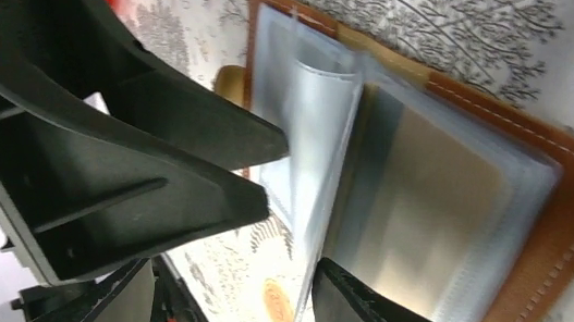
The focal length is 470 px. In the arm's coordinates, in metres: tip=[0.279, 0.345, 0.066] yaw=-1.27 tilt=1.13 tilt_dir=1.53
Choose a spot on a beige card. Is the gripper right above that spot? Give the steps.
Beige card: at (420, 200)
Spot straight below the gripper: (360, 226)
Error right in the image ≈ 0.024 m
Error up in the image ≈ 0.023 m
Image right, in the arm's axes = (cos(yaw), sin(yaw)) = (cos(-1.27), sin(-1.27)) = (0.296, -0.955)
Image up, in the arm's axes = (-sin(yaw), cos(yaw)) = (0.955, 0.296)
Move = error right × image right + error up × image up = 0.024 × (0.296, -0.955) + 0.023 × (0.955, 0.296) = (0.029, -0.016) m
New position = tip + move = (0.279, 0.345) + (0.029, -0.016) = (0.308, 0.329) m
Distance to move = √(0.029² + (-0.016)²) = 0.033 m
Lined up (within 0.02 m)? 0.033 ≥ 0.02, so no
